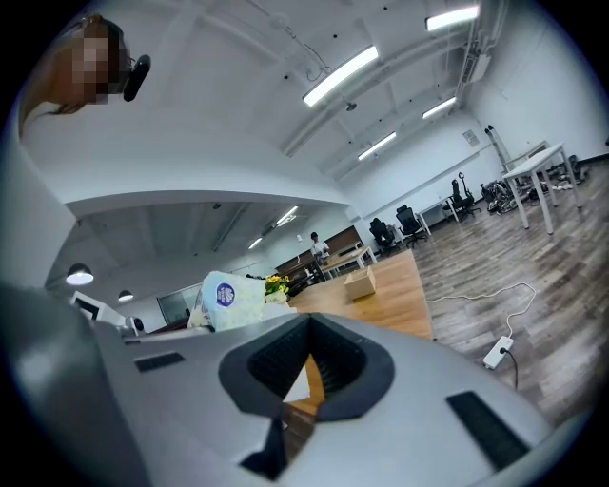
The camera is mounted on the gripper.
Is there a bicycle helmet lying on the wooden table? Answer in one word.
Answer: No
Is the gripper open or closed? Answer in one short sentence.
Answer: The gripper is open.
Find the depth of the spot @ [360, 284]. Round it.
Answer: 0.6 metres
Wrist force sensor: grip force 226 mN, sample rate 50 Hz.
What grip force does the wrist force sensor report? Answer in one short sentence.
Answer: The wrist force sensor reports a grip force of 226 mN.
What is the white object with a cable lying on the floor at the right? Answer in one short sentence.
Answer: It is a power strip.
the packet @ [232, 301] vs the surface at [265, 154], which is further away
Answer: the surface at [265, 154]
